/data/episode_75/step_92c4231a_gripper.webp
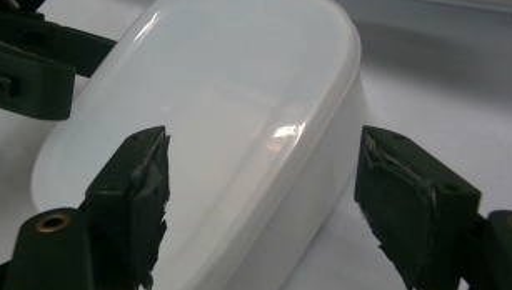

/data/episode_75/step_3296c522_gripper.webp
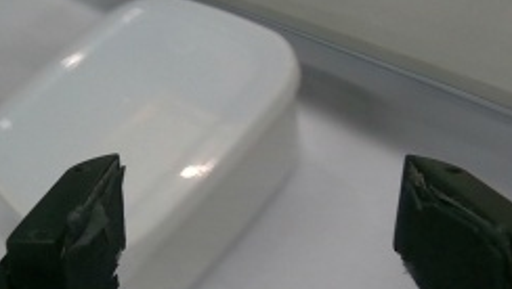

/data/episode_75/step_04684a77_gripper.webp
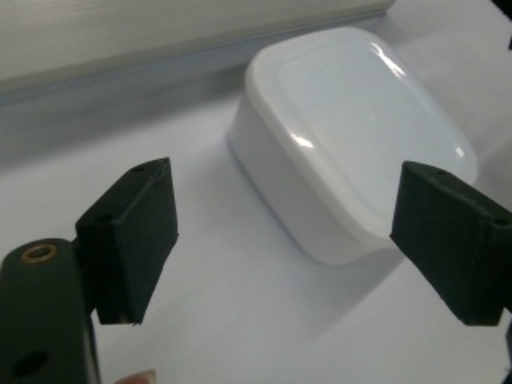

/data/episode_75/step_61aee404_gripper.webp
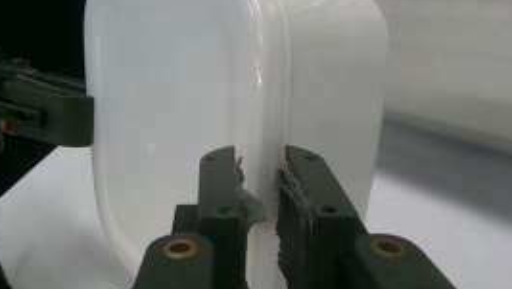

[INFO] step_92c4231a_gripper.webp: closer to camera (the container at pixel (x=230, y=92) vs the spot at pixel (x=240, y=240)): the spot at pixel (x=240, y=240)
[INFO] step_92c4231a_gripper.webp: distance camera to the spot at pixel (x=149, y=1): 298 mm
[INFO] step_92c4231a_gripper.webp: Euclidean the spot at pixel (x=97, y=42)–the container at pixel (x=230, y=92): 105 mm
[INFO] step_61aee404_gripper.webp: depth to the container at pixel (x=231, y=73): 118 mm
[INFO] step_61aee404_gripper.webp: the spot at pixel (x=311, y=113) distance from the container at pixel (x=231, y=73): 35 mm
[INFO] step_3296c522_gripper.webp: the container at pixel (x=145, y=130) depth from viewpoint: 177 mm
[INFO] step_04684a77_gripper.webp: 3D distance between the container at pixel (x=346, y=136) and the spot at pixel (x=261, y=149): 46 mm
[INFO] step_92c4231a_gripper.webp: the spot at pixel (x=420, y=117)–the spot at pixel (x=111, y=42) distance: 159 mm
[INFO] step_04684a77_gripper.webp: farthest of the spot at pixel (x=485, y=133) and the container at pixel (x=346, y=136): the spot at pixel (x=485, y=133)
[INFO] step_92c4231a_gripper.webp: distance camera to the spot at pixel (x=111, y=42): 190 mm
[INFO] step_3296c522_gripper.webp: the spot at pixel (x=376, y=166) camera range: 225 mm
